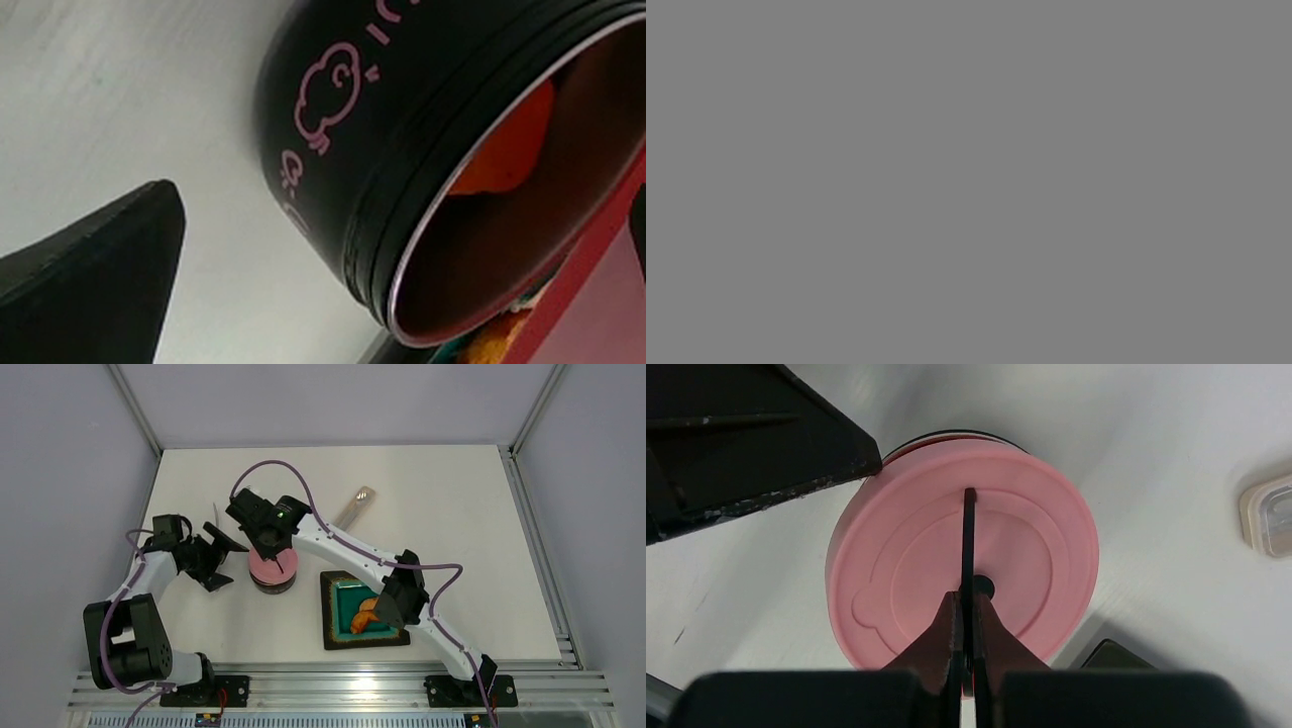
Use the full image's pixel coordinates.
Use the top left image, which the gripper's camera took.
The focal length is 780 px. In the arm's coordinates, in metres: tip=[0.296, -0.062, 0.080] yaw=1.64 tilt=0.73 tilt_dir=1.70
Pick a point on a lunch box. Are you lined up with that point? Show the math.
Lunch box: pixel (358, 108)
Going straight down, the gripper lands at: (210, 4)
Offset right in the image ≈ 0.014 m
Offset up in the image ≈ -0.015 m
Image right, in the arm's axes = (cos(yaw), sin(yaw)) = (cos(1.64), sin(1.64)) = (-0.069, 0.998)
Image up, in the arm's axes = (-sin(yaw), cos(yaw)) = (-0.998, -0.069)
Move = offset right × image right + offset up × image up = 0.014 × (-0.069, 0.998) + (-0.015) × (-0.998, -0.069) = (0.014, 0.015) m
Target = tip + move = (0.296, -0.062) + (0.014, 0.015) = (0.310, -0.047) m
Distance to move = √(0.014² + 0.015²) = 0.021 m
Lined up (within 0.02 m)? 0.021 ≥ 0.02, so no
